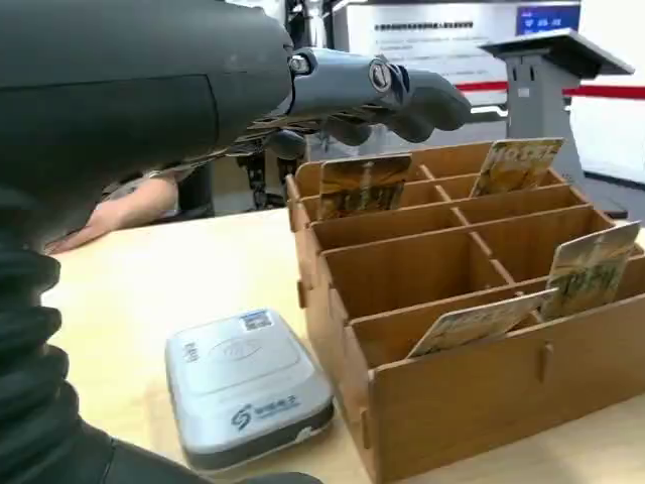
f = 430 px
Which is closest to the camera between the wooden divided box @ column 528, row 354 and the flat grey card sensor @ column 242, row 389? Answer: The wooden divided box
Where along the depth axis is point column 549, row 128, counting from the camera? Answer: 51.0 inches
Depth ordering question: point column 642, row 140 in front of point column 528, row 354 relative to the camera? (yes/no) Answer: No
